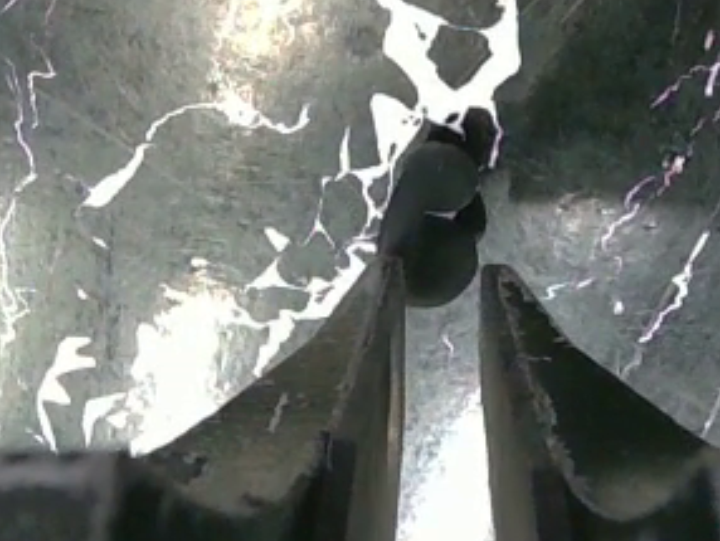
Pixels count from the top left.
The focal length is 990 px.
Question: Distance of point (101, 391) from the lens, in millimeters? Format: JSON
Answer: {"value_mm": 215}

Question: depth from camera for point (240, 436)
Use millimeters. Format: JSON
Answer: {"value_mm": 86}

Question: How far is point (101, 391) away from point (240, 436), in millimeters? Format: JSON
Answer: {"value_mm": 137}

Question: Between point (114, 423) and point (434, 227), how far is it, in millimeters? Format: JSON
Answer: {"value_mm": 97}

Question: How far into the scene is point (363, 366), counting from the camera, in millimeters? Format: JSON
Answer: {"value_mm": 102}

